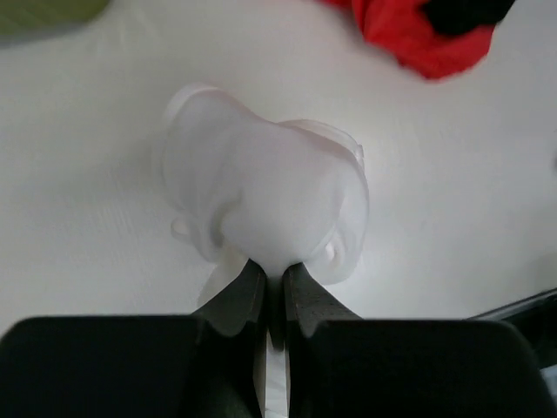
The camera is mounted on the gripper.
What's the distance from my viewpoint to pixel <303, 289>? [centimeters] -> Its depth is about 9.6 cm.
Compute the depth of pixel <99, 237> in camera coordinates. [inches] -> About 12.8 in.
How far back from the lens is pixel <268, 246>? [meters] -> Depth: 0.136 m.
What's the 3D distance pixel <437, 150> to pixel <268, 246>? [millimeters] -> About 297 mm, straight-line.
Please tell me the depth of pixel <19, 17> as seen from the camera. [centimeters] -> Somewhere near 26.4 cm.
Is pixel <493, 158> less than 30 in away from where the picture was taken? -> yes
